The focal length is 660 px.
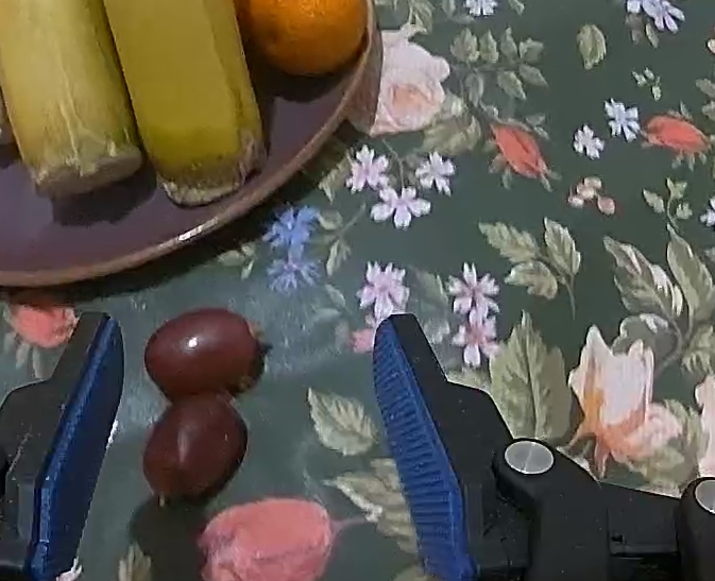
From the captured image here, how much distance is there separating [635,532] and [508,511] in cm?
1.7

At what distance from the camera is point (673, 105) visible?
210mm

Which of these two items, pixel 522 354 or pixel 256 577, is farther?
pixel 522 354

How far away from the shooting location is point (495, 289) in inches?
6.57

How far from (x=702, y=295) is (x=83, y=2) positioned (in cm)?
19.9

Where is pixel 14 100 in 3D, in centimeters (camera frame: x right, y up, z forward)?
(-9.6, 5.2, 16.2)

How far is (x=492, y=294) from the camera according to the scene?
166mm

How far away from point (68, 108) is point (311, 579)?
134mm

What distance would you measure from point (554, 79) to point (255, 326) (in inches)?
5.11

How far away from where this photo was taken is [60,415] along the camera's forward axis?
82 millimetres

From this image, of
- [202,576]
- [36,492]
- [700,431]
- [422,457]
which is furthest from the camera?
[700,431]

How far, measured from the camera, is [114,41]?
161 millimetres

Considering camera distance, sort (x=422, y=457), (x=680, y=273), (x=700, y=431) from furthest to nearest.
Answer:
1. (x=680, y=273)
2. (x=700, y=431)
3. (x=422, y=457)

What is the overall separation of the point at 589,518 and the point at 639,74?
18.8 centimetres

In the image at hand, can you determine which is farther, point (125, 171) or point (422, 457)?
point (125, 171)

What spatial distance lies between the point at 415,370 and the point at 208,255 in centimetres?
8.6

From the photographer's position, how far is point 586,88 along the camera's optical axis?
8.22 inches

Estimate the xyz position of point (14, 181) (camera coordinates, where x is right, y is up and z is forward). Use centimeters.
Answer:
(-11.4, 3.4, 19.7)

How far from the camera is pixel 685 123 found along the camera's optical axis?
207 mm

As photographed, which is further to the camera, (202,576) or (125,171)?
(125,171)

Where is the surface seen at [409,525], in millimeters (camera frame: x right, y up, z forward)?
(13, -52, 140)

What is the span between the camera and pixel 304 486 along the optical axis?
0.14 meters

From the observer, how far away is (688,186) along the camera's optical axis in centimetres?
19.1
